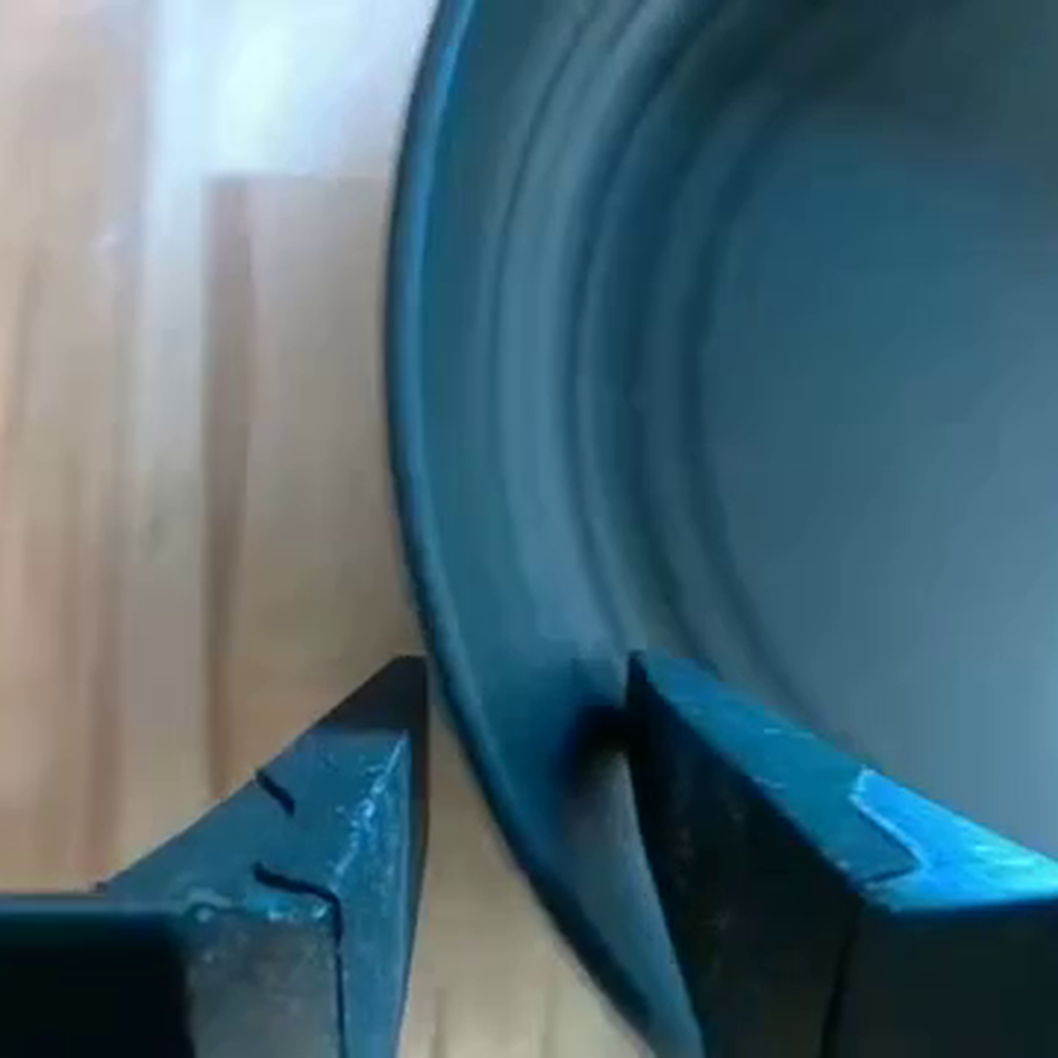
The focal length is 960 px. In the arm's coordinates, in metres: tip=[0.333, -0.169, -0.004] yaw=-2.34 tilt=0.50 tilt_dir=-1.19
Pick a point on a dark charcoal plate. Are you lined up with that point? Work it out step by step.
Dark charcoal plate: pixel (883, 277)
Going straight down, the gripper lands at: (544, 694)
Error right in the picture ≈ 0.045 m
Error up in the picture ≈ 0.052 m
Picture right, in the arm's axes = (cos(yaw), sin(yaw)) = (cos(-2.34), sin(-2.34)) = (-0.696, -0.718)
Picture up, in the arm's axes = (-sin(yaw), cos(yaw)) = (0.718, -0.696)
Move = error right × picture right + error up × picture up = 0.045 × (-0.696, -0.718) + 0.052 × (0.718, -0.696) = (0.006, -0.069) m
New position = tip + move = (0.333, -0.169) + (0.006, -0.069) = (0.339, -0.238) m
Length of the move = √(0.006² + (-0.069)²) = 0.069 m
Lined up (within 0.02 m)? 0.069 ≥ 0.02, so no
